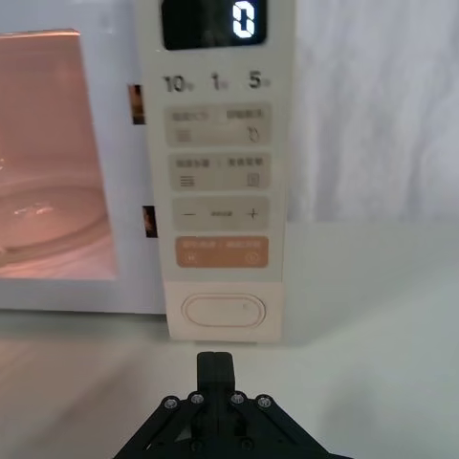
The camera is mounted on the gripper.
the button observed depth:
27.2 centimetres
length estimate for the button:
6.0 centimetres
